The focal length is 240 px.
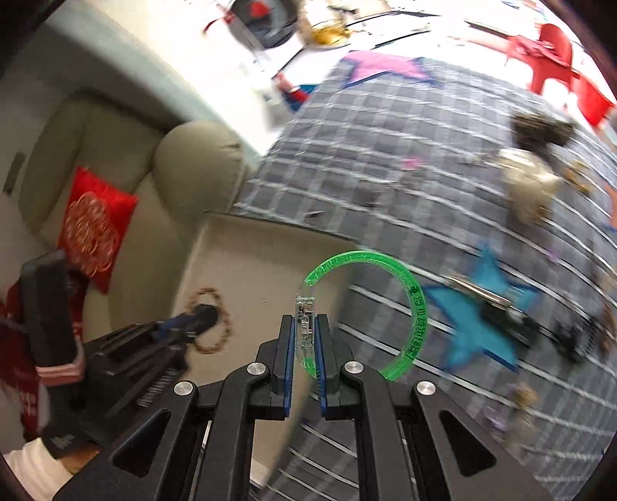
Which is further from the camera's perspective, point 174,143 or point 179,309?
point 174,143

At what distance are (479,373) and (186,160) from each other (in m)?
0.677

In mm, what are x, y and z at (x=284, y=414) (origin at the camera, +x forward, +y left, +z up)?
(63, 6, -47)

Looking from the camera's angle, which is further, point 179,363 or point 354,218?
point 354,218

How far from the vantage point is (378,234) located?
0.762ft

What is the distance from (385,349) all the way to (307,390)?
8.9 centimetres

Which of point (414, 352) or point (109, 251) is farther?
point (109, 251)

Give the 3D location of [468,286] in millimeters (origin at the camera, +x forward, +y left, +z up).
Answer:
(183, -156, -22)

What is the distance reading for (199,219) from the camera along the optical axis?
50.4cm

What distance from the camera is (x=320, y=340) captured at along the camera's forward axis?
9.7cm

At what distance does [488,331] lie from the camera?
16.5 cm

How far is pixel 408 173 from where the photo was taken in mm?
233

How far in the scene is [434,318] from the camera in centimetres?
19.2

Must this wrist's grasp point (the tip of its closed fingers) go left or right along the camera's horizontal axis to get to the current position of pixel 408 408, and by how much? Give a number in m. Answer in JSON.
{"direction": "right", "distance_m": 0.032}

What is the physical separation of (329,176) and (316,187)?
2.2 cm

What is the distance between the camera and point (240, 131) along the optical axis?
0.999 m

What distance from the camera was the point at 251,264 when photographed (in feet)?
0.915

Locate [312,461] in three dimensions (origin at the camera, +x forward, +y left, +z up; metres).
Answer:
(0.195, -0.011, -0.220)

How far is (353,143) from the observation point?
0.270m

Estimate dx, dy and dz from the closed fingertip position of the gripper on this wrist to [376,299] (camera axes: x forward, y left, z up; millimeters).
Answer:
(89, -70, 2)

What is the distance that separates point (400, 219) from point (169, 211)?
1.764 ft

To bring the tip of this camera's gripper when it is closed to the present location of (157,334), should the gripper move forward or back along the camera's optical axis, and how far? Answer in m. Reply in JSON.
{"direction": "forward", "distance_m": 0.033}

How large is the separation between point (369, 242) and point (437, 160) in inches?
5.15

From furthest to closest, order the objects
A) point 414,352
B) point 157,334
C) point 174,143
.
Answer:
point 174,143 → point 157,334 → point 414,352

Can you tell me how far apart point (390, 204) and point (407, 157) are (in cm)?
6.8

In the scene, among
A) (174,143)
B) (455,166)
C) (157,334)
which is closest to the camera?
(157,334)

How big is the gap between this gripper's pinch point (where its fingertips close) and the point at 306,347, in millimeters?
11
